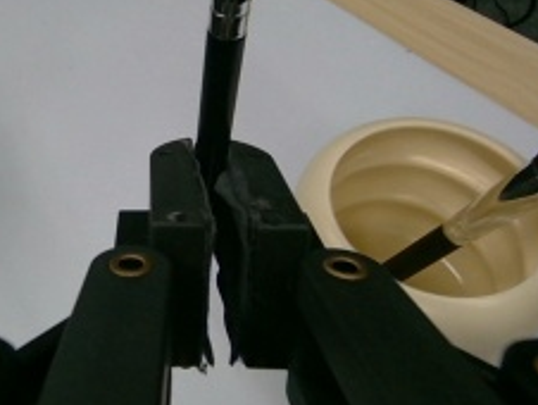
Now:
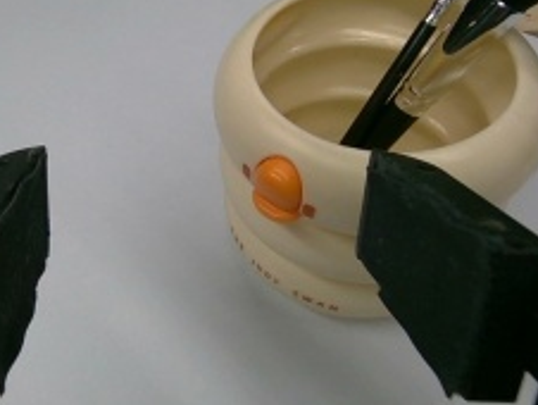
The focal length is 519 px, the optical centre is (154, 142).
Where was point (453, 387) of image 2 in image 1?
on the gripper
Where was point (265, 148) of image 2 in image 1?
hidden
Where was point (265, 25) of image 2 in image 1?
[347, 148]
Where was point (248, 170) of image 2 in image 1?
hidden
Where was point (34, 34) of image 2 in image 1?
[141, 74]
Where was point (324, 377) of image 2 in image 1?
out of view
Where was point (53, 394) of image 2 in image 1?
hidden
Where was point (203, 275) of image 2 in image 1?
hidden
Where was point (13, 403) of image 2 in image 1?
hidden
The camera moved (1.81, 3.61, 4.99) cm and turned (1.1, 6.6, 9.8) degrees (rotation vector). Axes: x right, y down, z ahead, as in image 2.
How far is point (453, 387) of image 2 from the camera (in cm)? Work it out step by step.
In image 1: it moves with the camera, so can't triangulate
Depth: about 7.3 cm
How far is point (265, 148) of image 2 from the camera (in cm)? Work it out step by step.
In image 1: hidden, so can't triangulate
Depth: about 15.3 cm
